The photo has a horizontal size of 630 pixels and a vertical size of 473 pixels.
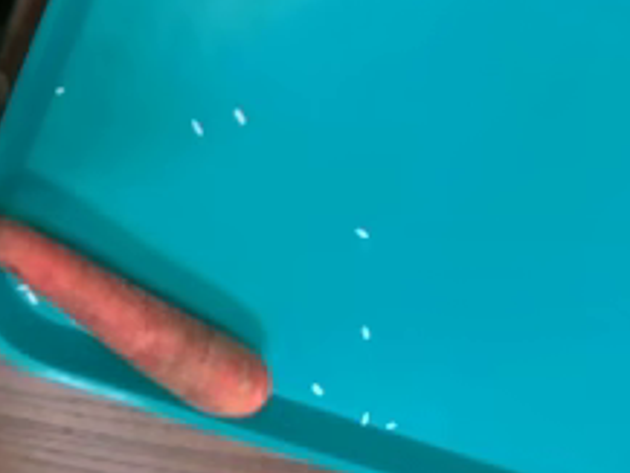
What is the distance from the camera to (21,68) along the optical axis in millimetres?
290

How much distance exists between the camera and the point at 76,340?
1.108 feet

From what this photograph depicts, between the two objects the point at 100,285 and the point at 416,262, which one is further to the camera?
the point at 416,262

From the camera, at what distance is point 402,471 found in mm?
390

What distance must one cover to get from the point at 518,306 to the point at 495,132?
7.4cm

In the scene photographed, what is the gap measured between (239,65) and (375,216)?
79 mm

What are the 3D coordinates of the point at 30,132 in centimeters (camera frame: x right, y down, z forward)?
(-9.6, -3.5, 30.8)

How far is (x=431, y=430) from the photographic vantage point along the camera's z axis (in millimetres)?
399

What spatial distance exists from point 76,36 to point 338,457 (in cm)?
18.9

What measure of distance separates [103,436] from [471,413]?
0.15m

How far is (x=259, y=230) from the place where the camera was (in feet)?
1.14

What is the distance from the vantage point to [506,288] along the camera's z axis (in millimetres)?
385

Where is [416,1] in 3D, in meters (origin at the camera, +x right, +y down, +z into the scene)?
(0.035, -0.084, 0.333)

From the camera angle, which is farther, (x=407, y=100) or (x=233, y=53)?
(x=407, y=100)

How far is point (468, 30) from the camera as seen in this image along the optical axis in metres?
0.34

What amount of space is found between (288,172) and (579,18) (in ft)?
0.40

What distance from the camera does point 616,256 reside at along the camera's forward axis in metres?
0.39

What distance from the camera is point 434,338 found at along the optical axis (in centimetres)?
38.3

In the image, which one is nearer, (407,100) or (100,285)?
(100,285)

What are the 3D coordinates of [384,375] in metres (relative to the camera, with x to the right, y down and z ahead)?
(0.026, 0.054, 0.384)

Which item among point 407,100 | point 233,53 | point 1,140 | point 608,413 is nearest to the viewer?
point 1,140

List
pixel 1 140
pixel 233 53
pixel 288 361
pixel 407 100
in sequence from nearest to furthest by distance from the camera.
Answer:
pixel 1 140, pixel 233 53, pixel 407 100, pixel 288 361

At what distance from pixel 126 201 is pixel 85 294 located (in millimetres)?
38
